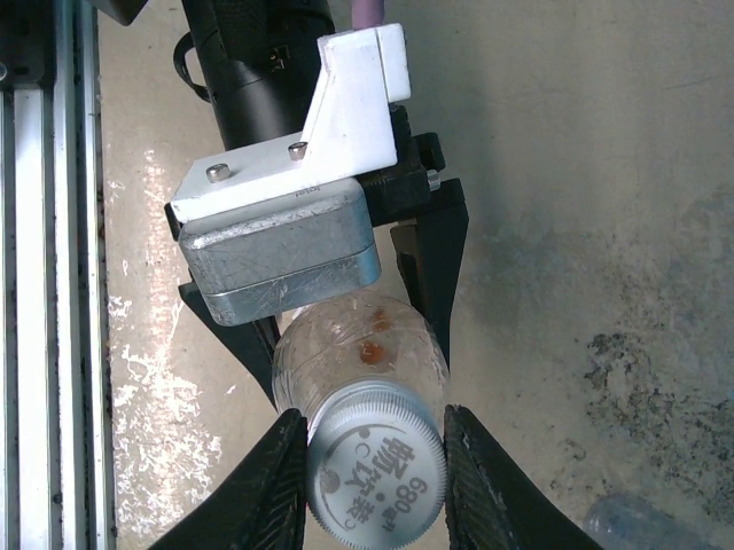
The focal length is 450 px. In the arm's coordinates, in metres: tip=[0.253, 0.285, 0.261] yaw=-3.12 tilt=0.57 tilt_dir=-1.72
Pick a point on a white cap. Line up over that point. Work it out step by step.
White cap: pixel (375, 480)
Going straight down, the gripper lands at: (374, 425)
Gap right in the image ≈ 0.000 m
Gap up in the image ≈ -0.009 m
Image right, in the arm's axes = (cos(yaw), sin(yaw)) = (cos(-3.12), sin(-3.12)) = (-1.000, -0.022)
Image up, in the arm's axes = (-sin(yaw), cos(yaw)) = (0.022, -1.000)
Move = gap right × image right + gap up × image up = 0.000 × (-1.000, -0.022) + (-0.009) × (0.022, -1.000) = (0.000, 0.009) m
Target = tip + move = (0.253, 0.285) + (0.000, 0.009) = (0.253, 0.294) m
Length of the move = √(0.000² + 0.009²) = 0.009 m
Lined up already (within 0.02 m)? 0.009 < 0.02, so yes
